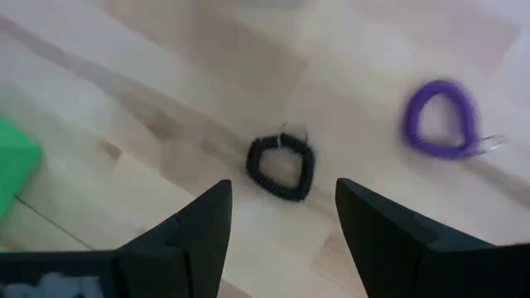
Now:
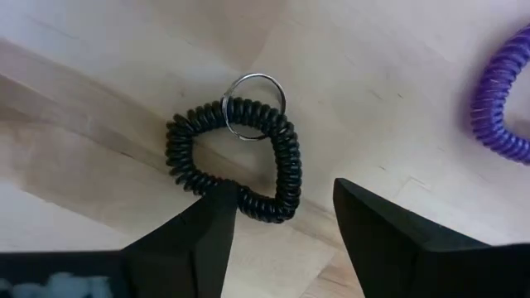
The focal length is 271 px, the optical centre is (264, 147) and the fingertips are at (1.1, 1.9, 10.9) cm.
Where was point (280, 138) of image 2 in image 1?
[305, 153]
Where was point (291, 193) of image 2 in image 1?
[307, 184]
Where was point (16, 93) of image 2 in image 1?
[168, 123]
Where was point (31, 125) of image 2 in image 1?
[172, 140]
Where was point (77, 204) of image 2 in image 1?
[188, 185]
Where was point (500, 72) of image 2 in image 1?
[416, 105]
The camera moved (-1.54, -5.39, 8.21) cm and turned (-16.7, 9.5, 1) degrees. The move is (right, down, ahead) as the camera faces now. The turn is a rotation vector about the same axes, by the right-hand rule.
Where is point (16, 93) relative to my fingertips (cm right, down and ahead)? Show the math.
In image 1: (168, 123)
Lens distortion: small
Without the rotation = (168, 123) rotated by (16.7, -9.5, -1) degrees = (102, 35)
Disparity in x = 102 - 16 = 86 px
Pixels from centre = 102 - 264 = -162 px
Depth = (focal length × move right - pixels from centre × move ahead) / disparity = (271 × (-1.54) - (-162) × 8.21) / 86 = (-417.34 - (-1330.02)) / 86 = 912.68 / 86 = 10.6 cm
Right of the camera = (x - centre x) × depth / focal length = (16 - 264) × 10.6 / 271 = -9.7 cm
Down from the camera = (y - centre y) × depth / focal length = (93 - 147) × 10.6 / 271 = -2.1 cm
From the fingertips = (right, down, depth) - fingertips = (-9.7, -2.1, 10.6) - (1.1, 1.9, 10.9) = (-10.8, -4.0, -0.3) cm
Would closing now pinch that exact spot? no
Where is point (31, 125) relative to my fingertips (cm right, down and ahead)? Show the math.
In image 1: (172, 140)
Lens distortion: small
Without the rotation = (172, 140) rotated by (16.7, -9.5, -1) degrees = (111, 56)
Disparity in x = 111 - 31 = 80 px
Pixels from centre = 111 - 264 = -153 px
Depth = (focal length × move right - pixels from centre × move ahead) / disparity = (271 × (-1.54) - (-153) × 8.21) / 80 = (-417.34 - (-1256.13)) / 80 = 838.79 / 80 = 10.5 cm
Right of the camera ≈ -9.2 cm
Down from the camera ≈ -0.8 cm
From the fingertips = (right, down, depth) - fingertips = (-9.2, -0.8, 10.5) - (1.1, 1.9, 10.9) = (-10.3, -2.7, -0.4) cm
Would closing now pinch that exact spot? no
